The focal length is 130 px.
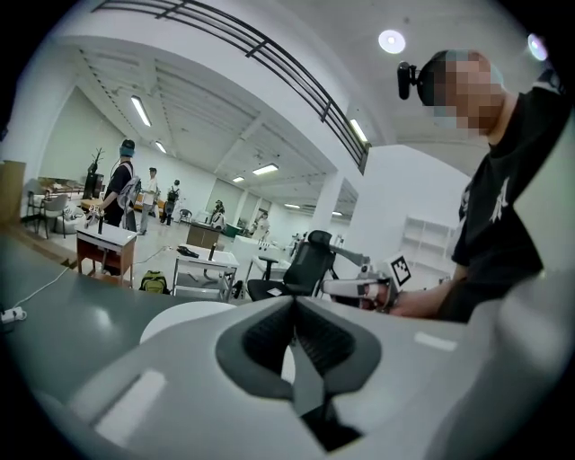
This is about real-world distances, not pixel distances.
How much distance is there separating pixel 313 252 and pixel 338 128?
2.56 metres

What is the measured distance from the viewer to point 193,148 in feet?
11.06

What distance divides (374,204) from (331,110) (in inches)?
81.36

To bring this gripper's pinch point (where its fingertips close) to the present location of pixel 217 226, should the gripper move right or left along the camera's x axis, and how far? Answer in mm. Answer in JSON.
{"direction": "left", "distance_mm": 1903}

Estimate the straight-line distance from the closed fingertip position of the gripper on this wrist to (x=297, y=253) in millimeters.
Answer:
1593

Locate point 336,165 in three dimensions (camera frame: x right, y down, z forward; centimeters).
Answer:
(81.8, -113.1, 221.5)

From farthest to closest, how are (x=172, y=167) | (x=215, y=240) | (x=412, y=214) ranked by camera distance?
1. (x=172, y=167)
2. (x=215, y=240)
3. (x=412, y=214)

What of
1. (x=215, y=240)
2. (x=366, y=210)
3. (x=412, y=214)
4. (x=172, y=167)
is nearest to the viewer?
(x=412, y=214)

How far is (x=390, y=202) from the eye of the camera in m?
2.27

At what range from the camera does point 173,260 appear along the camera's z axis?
2.19 metres

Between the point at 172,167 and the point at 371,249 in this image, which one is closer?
the point at 371,249

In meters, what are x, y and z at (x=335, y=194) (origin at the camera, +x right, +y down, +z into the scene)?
(0.825, -0.635, 2.370)

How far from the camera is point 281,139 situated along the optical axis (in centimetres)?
229.4

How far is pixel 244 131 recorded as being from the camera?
2.09 meters

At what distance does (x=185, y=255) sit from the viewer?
1.18 meters

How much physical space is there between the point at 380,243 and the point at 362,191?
1282mm

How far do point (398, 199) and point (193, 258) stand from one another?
332.8cm

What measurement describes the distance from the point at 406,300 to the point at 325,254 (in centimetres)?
123.6

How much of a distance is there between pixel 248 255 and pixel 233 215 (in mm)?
2536

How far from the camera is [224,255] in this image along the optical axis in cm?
167.9

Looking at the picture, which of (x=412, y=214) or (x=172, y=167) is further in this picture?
(x=172, y=167)

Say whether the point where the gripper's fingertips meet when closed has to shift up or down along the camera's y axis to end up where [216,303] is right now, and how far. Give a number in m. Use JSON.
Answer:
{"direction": "down", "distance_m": 0.301}

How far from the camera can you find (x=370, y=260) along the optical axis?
225.3 cm

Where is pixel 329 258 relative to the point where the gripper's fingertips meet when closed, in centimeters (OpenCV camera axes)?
(39.8, 25.5, 126.1)

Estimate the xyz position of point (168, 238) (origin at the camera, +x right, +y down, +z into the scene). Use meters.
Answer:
(-3.371, 0.264, 2.982)

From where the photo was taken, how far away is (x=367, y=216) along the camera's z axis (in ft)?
8.45

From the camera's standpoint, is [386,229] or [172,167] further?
[172,167]
